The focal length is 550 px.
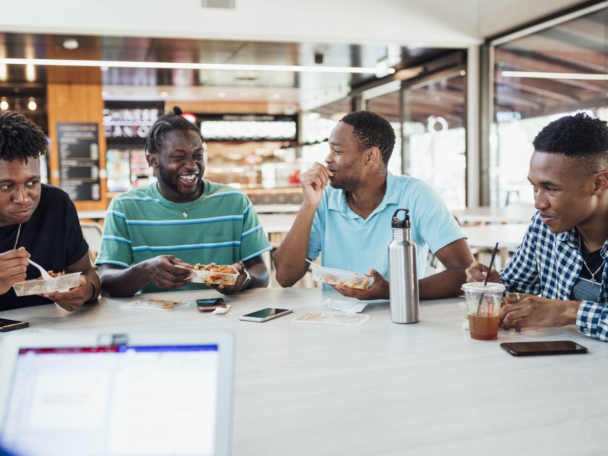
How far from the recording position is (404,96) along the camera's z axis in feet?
26.4

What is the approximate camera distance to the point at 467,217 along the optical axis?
4.77m

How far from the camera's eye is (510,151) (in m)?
6.21

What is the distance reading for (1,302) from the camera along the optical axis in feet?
5.87

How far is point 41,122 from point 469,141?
7333 mm

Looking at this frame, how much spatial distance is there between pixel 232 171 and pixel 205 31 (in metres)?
5.42

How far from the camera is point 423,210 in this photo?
79.8 inches

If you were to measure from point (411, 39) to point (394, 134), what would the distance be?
4.33 meters

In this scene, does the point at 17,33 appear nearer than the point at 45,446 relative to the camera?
No

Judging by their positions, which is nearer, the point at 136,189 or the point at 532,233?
the point at 532,233

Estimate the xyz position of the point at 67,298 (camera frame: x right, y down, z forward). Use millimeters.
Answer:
(-708, 212, 1661)

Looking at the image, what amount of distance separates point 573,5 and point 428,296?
4.47m

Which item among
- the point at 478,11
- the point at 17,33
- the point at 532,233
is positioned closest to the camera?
the point at 532,233

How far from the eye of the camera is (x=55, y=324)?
156cm

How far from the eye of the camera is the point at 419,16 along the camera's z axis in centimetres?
617

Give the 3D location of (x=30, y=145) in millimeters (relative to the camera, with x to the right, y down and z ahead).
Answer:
(-847, -255, 1719)

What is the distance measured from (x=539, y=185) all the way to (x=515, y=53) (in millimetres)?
5127

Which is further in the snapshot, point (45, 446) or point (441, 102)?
point (441, 102)

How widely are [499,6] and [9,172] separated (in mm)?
5690

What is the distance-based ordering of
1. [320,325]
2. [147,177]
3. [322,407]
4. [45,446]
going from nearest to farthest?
1. [45,446]
2. [322,407]
3. [320,325]
4. [147,177]

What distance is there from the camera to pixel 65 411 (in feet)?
2.18

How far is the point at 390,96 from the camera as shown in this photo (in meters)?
8.56

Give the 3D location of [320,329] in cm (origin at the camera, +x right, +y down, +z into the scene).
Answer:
(4, 27, 146)
